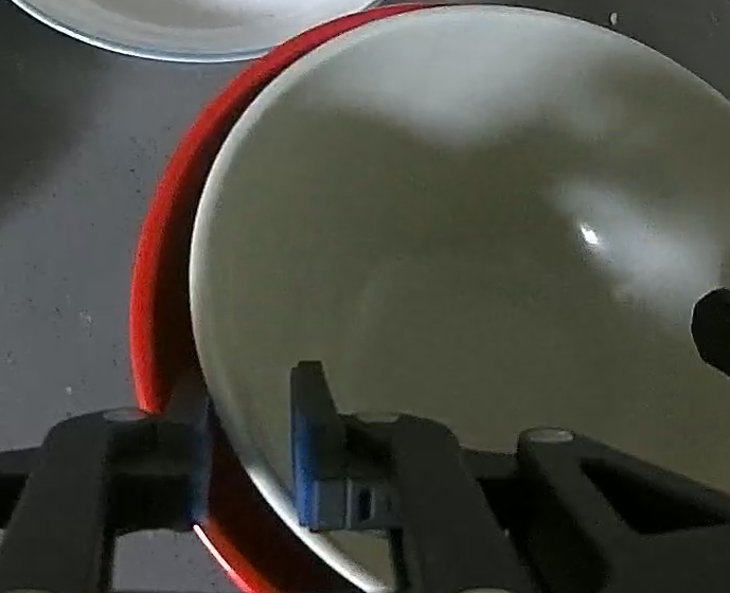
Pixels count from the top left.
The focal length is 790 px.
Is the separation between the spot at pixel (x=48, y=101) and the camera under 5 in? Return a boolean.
False
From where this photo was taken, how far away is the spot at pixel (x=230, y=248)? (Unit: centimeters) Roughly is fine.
That's 16 cm.
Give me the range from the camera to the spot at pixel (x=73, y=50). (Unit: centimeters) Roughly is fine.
26 cm, roughly.
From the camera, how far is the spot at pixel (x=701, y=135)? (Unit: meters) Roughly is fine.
The camera is 0.19 m from the spot at pixel (x=701, y=135).
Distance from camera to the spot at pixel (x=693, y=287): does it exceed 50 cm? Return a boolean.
False
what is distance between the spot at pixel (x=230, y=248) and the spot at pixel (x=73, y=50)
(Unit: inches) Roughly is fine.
approx 6 in
